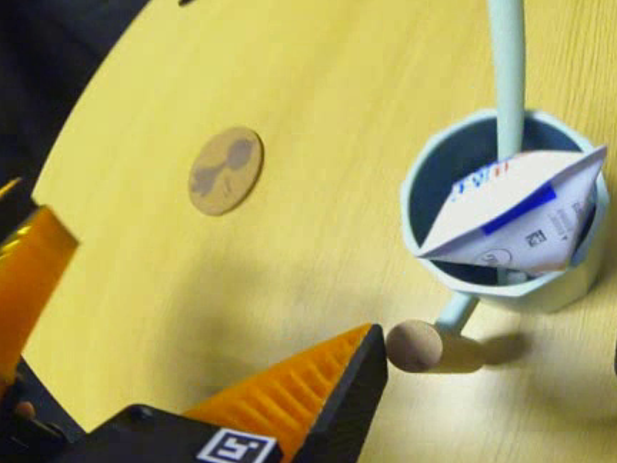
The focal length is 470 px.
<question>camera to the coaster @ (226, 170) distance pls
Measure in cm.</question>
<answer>about 36.1 centimeters</answer>
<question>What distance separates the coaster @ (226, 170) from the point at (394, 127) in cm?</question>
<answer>about 14.5 centimeters</answer>
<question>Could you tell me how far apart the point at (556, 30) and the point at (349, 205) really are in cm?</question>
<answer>about 20.4 centimeters</answer>
